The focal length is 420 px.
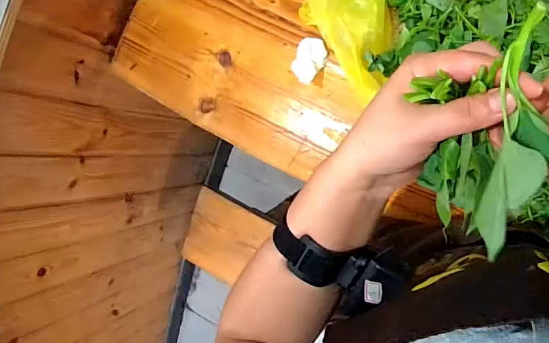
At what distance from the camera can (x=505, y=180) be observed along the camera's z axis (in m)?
0.207

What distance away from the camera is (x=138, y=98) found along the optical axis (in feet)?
3.104

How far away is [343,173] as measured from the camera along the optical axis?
0.284 m

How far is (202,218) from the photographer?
1.063 meters

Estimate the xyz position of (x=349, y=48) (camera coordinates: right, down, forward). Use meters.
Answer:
(0.095, -0.159, 0.522)

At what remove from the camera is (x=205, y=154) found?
4.164ft

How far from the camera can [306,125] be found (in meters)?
0.617

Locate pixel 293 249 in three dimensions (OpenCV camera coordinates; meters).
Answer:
(0.012, 0.059, 0.322)

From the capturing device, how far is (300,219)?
0.316 meters

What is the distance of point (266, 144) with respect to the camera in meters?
0.637

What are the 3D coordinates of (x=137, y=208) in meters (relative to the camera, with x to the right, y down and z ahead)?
(-0.363, 0.107, 1.052)

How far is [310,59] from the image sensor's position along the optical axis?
1.920 feet
